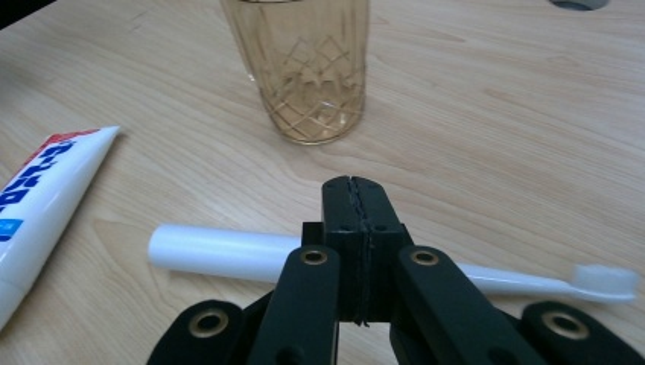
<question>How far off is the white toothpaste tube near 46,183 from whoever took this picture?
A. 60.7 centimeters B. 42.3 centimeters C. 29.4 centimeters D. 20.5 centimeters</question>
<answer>D.</answer>
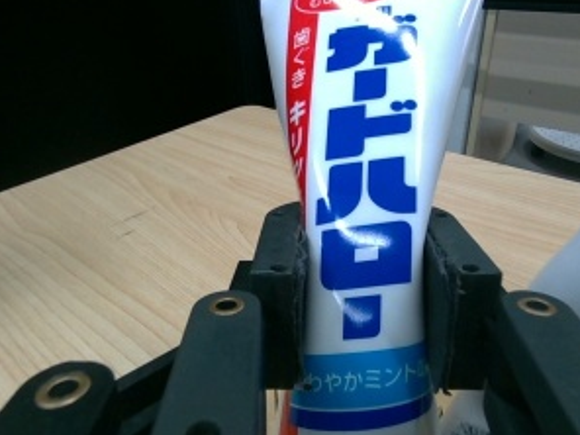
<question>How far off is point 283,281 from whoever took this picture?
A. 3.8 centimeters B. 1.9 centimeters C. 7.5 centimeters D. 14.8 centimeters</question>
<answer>C.</answer>
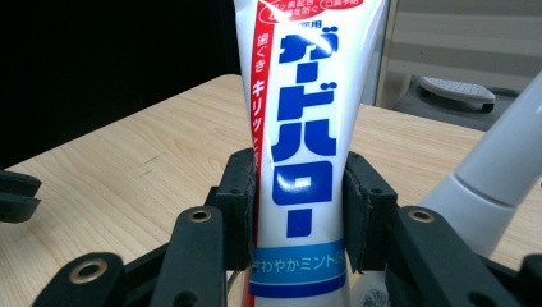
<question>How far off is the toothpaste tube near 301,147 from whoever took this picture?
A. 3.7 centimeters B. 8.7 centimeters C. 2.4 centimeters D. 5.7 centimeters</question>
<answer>B.</answer>
